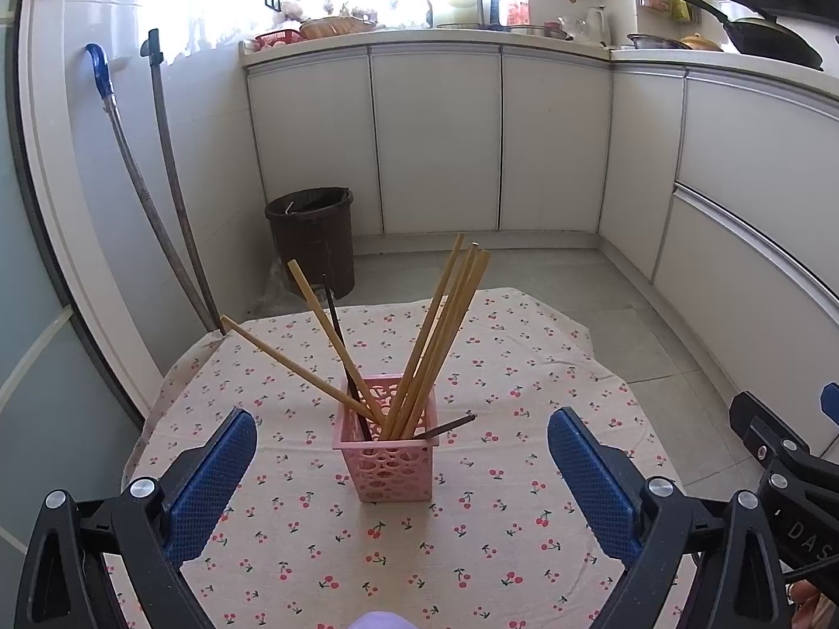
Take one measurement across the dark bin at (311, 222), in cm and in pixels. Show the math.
Real span: about 22.3 cm
Opposite edges: (275, 243), (352, 241)
Span in the image = sqrt((352 - 275)^2 + (243 - 241)^2) = 77 px
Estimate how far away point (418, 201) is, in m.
1.167
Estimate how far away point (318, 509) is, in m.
0.298
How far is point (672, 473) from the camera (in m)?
0.279
